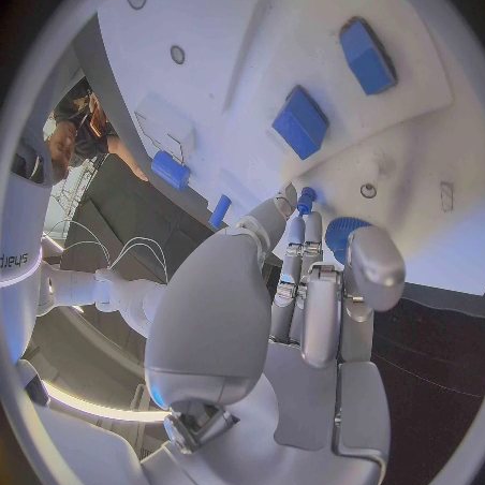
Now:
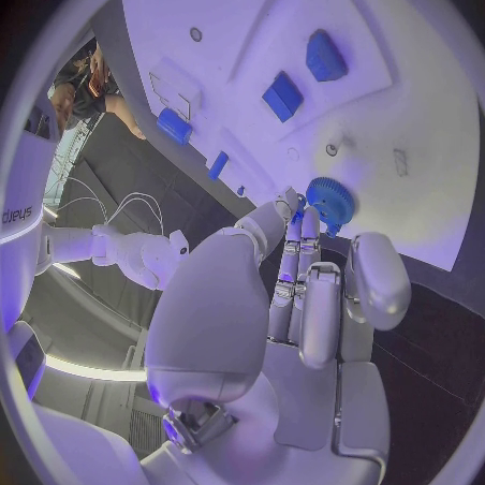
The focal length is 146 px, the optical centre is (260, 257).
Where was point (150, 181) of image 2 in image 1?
[155, 222]
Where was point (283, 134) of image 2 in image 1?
[298, 173]
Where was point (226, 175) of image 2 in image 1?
[230, 218]
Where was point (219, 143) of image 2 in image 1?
[219, 186]
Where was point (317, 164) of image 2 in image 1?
[343, 207]
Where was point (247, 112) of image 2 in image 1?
[250, 148]
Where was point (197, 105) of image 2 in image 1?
[192, 145]
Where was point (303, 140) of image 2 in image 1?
[324, 178]
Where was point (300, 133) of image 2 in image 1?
[322, 170]
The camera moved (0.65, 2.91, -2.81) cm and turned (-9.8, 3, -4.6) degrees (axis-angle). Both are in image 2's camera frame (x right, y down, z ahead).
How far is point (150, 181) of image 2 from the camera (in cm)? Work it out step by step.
Same point in image 1: (155, 222)
Lens distortion: too large to triangulate
Estimated depth ≈ 93.1 cm
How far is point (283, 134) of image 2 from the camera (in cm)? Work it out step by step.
Same point in image 1: (298, 173)
Lens distortion: too large to triangulate
Estimated depth ≈ 12.2 cm
